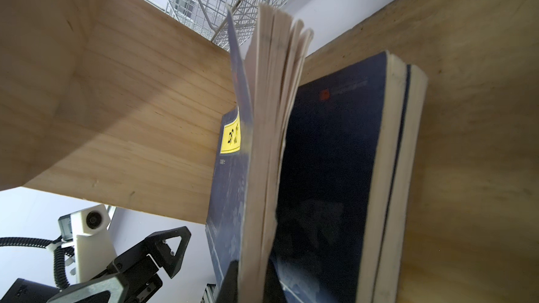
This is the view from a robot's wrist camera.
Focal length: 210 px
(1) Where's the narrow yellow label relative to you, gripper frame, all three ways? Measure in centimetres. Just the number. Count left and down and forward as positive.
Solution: +1.5, -1.0, +12.1
